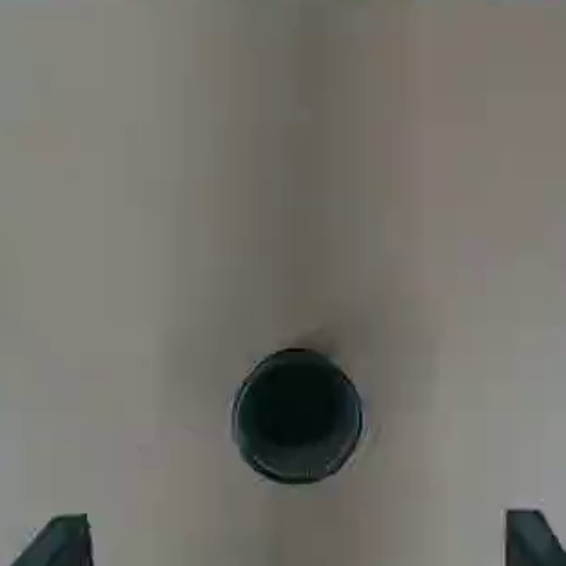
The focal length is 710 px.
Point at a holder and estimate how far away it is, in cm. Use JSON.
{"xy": [298, 412], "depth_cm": 55.5}
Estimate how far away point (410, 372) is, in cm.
58.4
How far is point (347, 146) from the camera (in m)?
0.589
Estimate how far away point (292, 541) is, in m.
0.572
